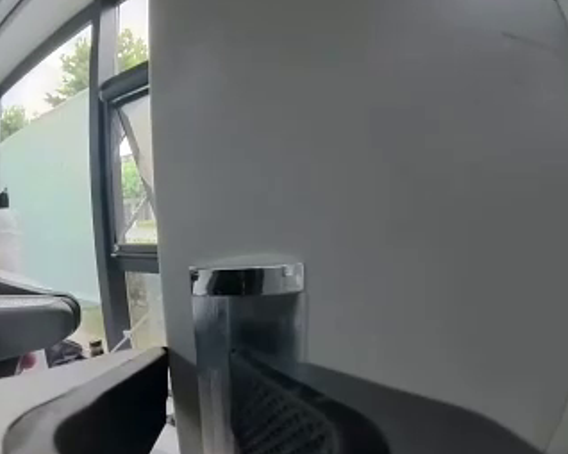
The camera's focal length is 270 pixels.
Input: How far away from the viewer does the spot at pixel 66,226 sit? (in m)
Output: 1.26m
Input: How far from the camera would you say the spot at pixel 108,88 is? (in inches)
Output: 40in
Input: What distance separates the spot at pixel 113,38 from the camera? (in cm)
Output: 106cm
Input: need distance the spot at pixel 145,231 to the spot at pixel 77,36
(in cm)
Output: 138cm
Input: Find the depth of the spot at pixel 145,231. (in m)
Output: 1.21m
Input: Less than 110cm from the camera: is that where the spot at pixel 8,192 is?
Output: no
